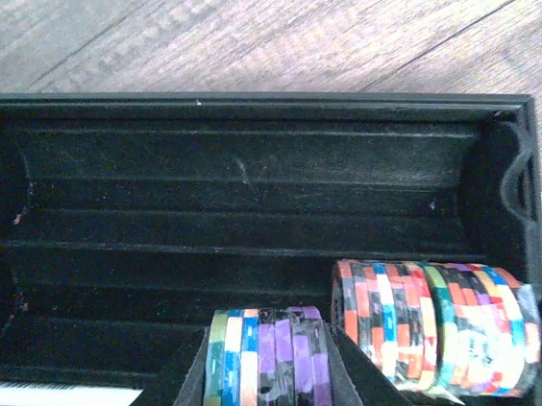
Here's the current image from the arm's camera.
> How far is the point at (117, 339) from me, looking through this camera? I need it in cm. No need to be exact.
13 centimetres
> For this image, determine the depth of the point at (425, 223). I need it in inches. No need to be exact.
6 inches
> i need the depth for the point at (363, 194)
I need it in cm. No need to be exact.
14 centimetres
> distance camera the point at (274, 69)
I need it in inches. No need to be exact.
7 inches
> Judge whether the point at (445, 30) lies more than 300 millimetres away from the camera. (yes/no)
no
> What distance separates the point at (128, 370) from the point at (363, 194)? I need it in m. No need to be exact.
0.10 metres
